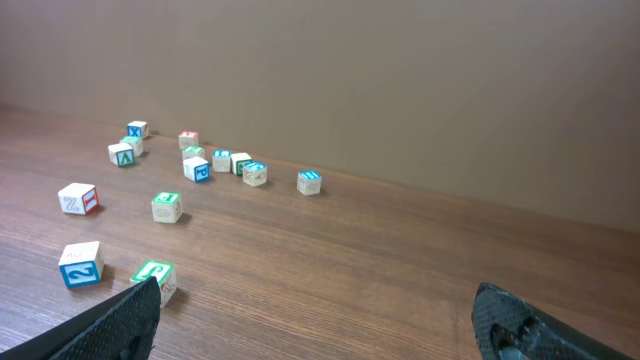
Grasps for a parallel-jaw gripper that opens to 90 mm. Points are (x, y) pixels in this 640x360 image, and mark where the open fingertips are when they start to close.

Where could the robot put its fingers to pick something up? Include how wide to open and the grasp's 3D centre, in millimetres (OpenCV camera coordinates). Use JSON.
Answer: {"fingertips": [[55, 205], [96, 209]], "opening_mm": 54, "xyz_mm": [-322, 38, 429]}

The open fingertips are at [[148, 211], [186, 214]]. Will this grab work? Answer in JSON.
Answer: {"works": true}

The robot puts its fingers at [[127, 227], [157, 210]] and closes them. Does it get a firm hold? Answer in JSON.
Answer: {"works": false, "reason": "finger_hits_object"}

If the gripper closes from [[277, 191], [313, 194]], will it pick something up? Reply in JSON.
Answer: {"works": false, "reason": "slips"}

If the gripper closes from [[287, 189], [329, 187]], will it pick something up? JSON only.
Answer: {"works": true}

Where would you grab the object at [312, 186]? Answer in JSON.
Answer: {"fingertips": [[291, 185], [325, 189]]}

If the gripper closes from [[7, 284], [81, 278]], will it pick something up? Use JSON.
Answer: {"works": false, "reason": "finger_hits_object"}

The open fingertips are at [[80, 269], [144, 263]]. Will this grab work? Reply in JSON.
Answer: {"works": false, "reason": "finger_hits_object"}

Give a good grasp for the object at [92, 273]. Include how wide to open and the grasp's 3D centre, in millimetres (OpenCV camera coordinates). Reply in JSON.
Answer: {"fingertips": [[54, 274], [114, 266]], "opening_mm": 52, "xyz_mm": [-239, 95, 332]}

